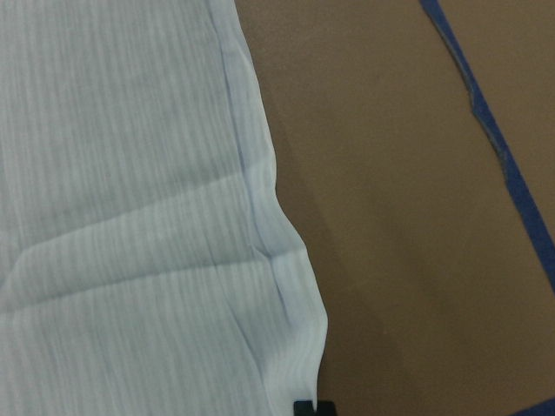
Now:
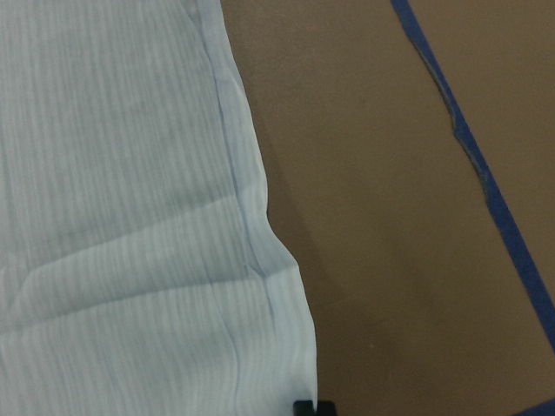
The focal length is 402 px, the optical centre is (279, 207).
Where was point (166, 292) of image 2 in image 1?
[168, 275]
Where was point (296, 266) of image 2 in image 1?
[304, 248]
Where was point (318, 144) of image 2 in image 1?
[330, 121]
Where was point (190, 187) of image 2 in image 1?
[194, 164]
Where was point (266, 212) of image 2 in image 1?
[274, 190]
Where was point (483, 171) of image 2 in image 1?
[503, 151]
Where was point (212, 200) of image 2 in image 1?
[217, 178]
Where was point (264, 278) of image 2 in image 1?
[270, 260]
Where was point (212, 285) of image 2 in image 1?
[217, 267]
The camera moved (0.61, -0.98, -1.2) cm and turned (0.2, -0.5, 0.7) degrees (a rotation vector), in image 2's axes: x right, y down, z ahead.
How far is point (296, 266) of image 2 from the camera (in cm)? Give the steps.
Match in image 1: (304, 248)
Lens distortion: small
Corrected for the turn = (304, 248) rotated by (-0.2, 0.5, -0.7) degrees = (308, 249)
Disparity in y = 249 - 266 = -17 px
Pixels from centre = 249 - 207 = 42 px
Depth = (focal length · move down - pixels from centre · move ahead) / disparity = (402 · (-0.98) - 42 · (-1.2)) / (-17) = (-393.96 - (-50.4)) / (-17) = -343.56 / (-17) = 20.2 cm
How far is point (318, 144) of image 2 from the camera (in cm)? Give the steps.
Match in image 1: (330, 121)
Lens distortion: small
Corrected for the turn = (330, 121) rotated by (-0.2, 0.5, -0.7) degrees = (332, 122)
Disparity in y = 122 - 144 = -22 px
Pixels from centre = 122 - 207 = -85 px
Depth = (focal length · move down - pixels from centre · move ahead) / disparity = (402 · (-0.98) - (-85) · (-1.2)) / (-22) = (-393.96 - 102) / (-22) = -495.96 / (-22) = 22.5 cm
